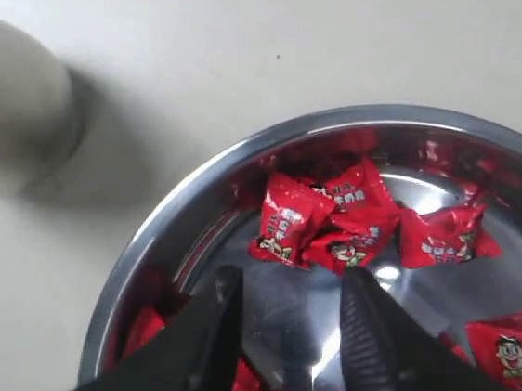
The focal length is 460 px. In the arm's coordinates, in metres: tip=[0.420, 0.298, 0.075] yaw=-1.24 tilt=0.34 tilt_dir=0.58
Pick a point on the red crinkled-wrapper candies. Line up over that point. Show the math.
Red crinkled-wrapper candies: pixel (348, 218)
Spot straight below the gripper: (306, 248)
Gap right in the picture ≈ 0.018 m
Gap up in the picture ≈ 0.014 m
Picture right, in the arm's axes = (cos(yaw), sin(yaw)) = (cos(-1.24), sin(-1.24)) = (0.325, -0.946)
Picture up, in the arm's axes = (-sin(yaw), cos(yaw)) = (0.946, 0.325)
Move = gap right * picture right + gap up * picture up = 0.018 * (0.325, -0.946) + 0.014 * (0.946, 0.325) = (0.019, -0.012) m
New position = tip + move = (0.420, 0.298) + (0.019, -0.012) = (0.439, 0.286) m
Distance to move = sqrt(0.019^2 + (-0.012)^2) = 0.022 m
Lined up before moving (within 0.02 m)? 0.022 >= 0.02, so no
